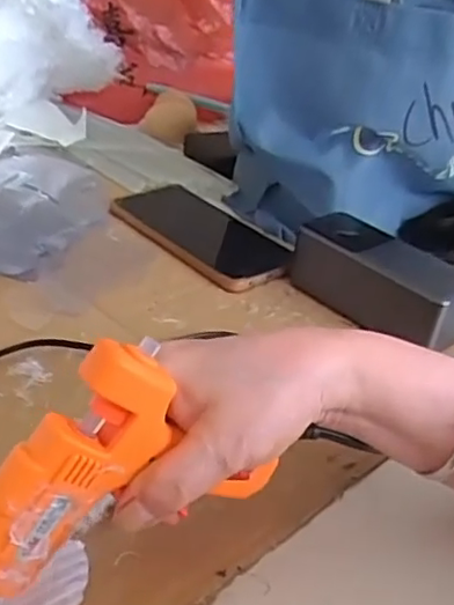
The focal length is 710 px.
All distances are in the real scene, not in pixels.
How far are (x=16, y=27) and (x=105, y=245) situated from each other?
301 millimetres

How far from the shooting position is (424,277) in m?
0.496

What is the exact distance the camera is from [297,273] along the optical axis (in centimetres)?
55.8

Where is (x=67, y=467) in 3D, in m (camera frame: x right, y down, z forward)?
(-0.060, 0.062, 0.260)

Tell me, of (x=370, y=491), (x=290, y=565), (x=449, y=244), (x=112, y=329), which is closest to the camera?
(x=290, y=565)

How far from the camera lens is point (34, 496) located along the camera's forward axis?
257 mm

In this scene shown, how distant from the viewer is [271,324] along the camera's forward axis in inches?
20.00

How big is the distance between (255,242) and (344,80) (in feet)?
0.484

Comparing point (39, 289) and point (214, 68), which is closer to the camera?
point (39, 289)

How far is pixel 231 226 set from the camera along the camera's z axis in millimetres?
626

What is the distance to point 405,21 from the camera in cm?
49.3

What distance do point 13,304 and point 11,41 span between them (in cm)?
35.6

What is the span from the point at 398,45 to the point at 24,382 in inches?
13.24

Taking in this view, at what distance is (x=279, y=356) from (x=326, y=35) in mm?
308

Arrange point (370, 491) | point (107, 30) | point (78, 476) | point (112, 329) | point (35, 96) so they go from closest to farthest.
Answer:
1. point (78, 476)
2. point (370, 491)
3. point (112, 329)
4. point (35, 96)
5. point (107, 30)

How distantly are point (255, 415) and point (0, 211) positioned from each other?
362mm

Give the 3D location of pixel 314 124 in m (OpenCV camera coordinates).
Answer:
(0.068, -0.136, 0.567)

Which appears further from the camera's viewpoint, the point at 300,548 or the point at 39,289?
the point at 39,289

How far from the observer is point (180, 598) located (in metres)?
0.304

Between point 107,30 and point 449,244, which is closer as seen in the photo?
point 449,244

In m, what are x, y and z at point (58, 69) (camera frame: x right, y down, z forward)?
(-0.183, -0.249, 0.798)

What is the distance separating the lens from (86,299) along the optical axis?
50.5cm

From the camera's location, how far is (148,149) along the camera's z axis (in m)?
0.741
